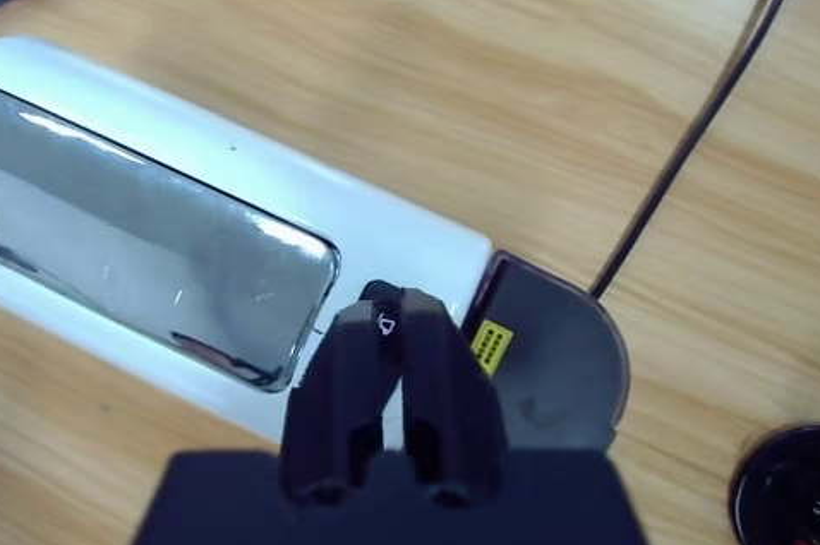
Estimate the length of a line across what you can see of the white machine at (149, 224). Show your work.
Physical size: about 9.3 cm
Edge pixels: (92, 352), (202, 110)
Size in pixels = sqrt((202 - 92)^2 + (352 - 110)^2) = 266 px
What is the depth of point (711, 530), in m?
0.355
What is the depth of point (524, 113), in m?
0.355
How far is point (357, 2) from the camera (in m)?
0.364
